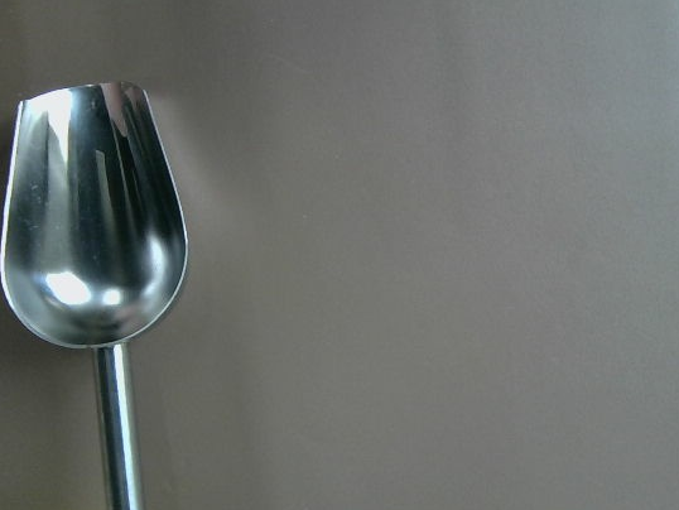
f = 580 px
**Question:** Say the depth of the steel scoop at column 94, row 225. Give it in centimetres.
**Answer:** The steel scoop at column 94, row 225 sits about 32.6cm away.

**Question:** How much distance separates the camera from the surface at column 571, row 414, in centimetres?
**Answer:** Around 35.4cm.

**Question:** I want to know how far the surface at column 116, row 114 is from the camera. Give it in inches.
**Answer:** About 13.0in.

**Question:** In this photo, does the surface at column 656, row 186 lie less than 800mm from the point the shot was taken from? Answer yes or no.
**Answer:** yes

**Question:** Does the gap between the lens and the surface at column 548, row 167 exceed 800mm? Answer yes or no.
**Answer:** no

